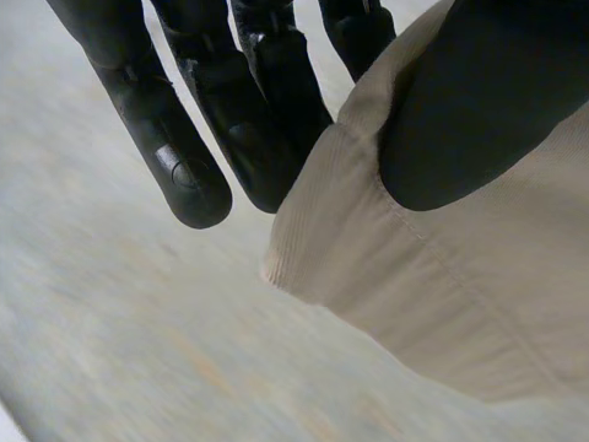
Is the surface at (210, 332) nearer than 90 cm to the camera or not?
Yes.

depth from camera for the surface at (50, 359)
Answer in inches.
~27.5 in.

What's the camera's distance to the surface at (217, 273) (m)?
~0.653 m.

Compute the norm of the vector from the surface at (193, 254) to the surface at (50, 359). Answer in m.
~0.250 m.

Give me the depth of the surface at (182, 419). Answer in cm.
~60.6 cm.

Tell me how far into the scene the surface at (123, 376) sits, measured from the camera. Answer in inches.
~25.6 in.

